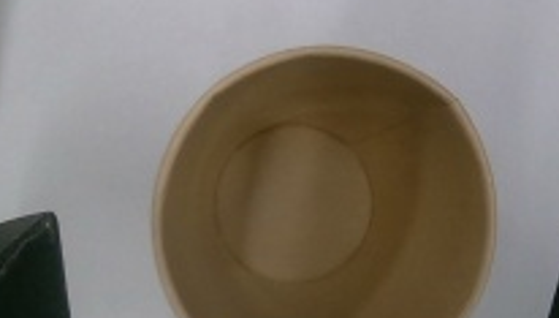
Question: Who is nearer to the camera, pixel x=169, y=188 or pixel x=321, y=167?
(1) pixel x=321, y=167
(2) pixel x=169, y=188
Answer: (2) pixel x=169, y=188

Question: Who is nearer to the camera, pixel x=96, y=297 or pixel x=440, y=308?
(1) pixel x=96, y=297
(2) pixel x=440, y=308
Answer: (2) pixel x=440, y=308

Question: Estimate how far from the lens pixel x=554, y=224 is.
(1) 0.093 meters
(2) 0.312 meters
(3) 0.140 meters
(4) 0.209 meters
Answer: (4) 0.209 meters

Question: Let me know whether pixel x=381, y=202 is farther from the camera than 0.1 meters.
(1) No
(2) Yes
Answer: (2) Yes

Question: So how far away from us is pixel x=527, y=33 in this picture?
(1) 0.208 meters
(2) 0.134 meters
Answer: (1) 0.208 meters

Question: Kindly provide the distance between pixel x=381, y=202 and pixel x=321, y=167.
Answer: 0.024 meters

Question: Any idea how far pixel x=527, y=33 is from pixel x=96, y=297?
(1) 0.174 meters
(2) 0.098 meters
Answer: (1) 0.174 meters

